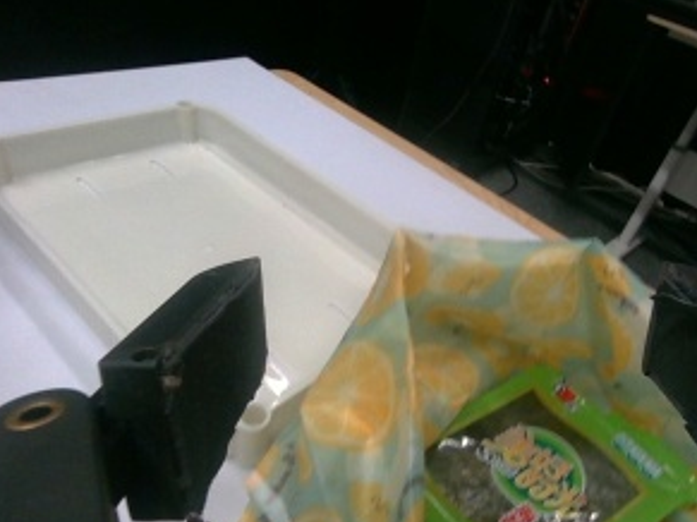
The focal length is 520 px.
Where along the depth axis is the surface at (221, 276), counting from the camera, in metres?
0.090m from the camera.
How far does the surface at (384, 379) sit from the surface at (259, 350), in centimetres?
roughly 12.6cm
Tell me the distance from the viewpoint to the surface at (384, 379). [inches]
Its depth is about 8.3in.
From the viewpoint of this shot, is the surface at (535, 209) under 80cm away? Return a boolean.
False
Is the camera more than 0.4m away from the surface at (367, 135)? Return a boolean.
True
